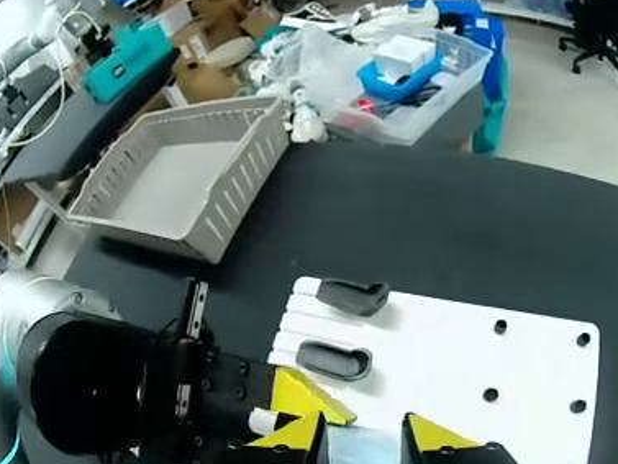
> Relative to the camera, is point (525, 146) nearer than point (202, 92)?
yes
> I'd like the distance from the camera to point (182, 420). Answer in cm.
15.3 cm
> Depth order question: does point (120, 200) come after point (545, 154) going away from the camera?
no
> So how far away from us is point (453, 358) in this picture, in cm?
25.4 cm
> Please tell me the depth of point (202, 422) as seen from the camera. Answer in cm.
15.4 cm
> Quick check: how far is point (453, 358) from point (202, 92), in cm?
173.7 cm
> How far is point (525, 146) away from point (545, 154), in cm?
10.1 cm
